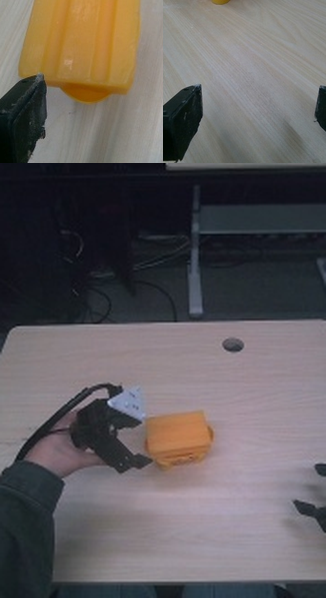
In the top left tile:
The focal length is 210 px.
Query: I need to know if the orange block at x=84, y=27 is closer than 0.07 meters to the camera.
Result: no
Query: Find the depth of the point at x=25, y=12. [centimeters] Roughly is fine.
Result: 24 centimeters
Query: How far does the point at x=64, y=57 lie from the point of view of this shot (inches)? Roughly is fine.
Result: 5 inches
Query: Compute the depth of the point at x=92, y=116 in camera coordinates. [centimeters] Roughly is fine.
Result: 20 centimeters
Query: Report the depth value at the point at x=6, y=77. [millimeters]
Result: 223 millimeters
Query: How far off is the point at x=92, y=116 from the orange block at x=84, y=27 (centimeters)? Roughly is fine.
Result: 10 centimeters
